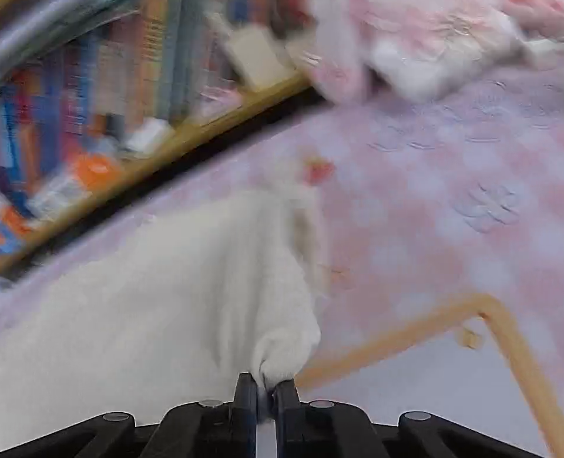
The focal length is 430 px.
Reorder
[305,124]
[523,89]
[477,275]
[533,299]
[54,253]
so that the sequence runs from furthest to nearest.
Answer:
[54,253], [305,124], [523,89], [477,275], [533,299]

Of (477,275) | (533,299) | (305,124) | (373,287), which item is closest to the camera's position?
(533,299)

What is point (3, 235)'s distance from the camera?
1.832 ft

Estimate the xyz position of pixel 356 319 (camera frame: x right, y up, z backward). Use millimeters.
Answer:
(47, -56, -269)

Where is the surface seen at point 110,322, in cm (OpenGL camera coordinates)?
(-16.0, -8.5, -38.1)

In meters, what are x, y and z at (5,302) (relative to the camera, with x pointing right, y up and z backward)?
(-0.426, -0.104, -0.574)

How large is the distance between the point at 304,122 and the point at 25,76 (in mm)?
377

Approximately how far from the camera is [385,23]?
36.7 centimetres

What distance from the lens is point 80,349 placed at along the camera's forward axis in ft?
1.252

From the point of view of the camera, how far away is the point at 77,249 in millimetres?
543

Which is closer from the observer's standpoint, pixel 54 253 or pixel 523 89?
pixel 523 89

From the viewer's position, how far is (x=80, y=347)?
1.257ft

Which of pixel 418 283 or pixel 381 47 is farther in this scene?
pixel 381 47

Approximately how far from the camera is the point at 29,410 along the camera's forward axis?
1.204 feet

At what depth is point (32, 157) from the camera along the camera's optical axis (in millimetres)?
564

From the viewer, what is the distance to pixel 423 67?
36.7 cm

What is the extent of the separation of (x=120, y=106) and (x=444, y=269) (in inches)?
18.44

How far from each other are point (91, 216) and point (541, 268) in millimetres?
543

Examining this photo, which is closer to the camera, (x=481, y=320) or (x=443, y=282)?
(x=481, y=320)

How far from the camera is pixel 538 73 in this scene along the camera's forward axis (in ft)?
1.117

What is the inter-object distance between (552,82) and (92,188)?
0.551 meters

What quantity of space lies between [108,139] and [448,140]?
0.420m

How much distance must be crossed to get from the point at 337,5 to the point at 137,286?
13.03 inches
